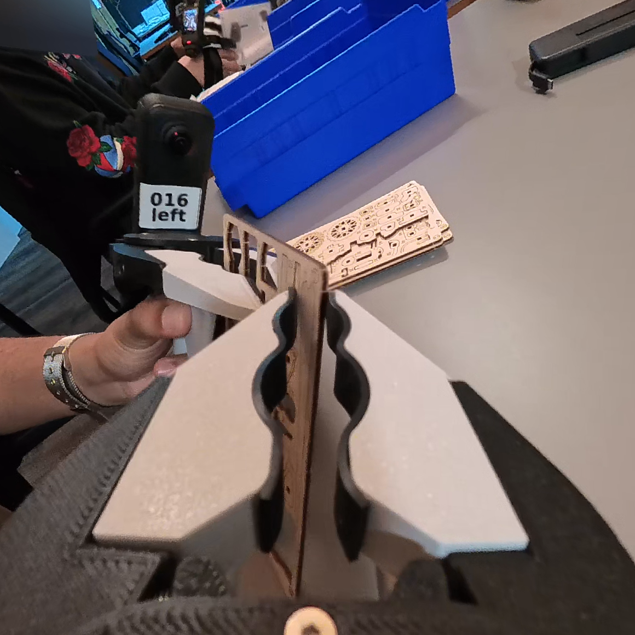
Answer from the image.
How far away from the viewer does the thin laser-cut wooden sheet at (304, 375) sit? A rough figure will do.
15 cm.

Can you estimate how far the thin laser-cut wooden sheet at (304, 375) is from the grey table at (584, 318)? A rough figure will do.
18 cm.

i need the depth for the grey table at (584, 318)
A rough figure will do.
24 cm.

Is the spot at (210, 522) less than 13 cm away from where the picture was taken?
Yes.

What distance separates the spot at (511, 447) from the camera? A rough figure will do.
8 cm.

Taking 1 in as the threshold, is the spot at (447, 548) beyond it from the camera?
Yes.

